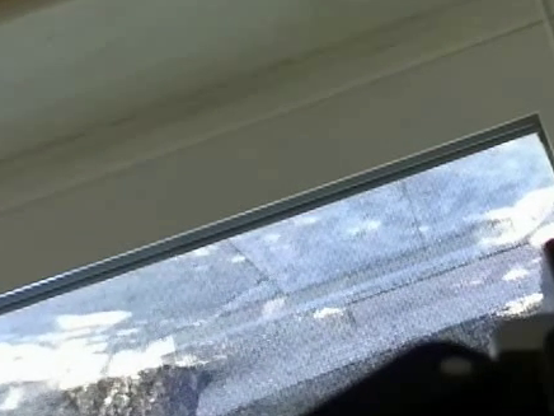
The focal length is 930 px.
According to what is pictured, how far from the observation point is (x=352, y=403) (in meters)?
0.113

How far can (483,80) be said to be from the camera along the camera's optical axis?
0.388 m

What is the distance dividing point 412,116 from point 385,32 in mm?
39

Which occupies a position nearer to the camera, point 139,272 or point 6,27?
point 6,27

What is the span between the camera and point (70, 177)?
0.431 metres

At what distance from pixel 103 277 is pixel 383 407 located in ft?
1.099

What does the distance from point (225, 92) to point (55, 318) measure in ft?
0.431

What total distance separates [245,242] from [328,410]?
1.033 feet

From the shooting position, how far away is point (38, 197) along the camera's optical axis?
0.434 metres

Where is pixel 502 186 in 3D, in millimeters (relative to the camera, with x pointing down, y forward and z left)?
(-9, 404, -100)

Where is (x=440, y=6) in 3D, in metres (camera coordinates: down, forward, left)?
(-0.087, 0.396, -0.071)

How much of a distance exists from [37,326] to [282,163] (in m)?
0.138

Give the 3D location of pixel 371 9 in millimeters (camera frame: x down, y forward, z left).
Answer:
(-84, 390, -40)

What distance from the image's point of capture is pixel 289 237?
425mm

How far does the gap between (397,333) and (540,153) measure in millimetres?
125

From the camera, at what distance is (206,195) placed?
16.44 inches

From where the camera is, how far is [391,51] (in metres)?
0.403

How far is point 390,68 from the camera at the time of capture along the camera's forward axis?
40.3 centimetres

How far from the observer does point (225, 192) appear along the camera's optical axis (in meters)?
0.415
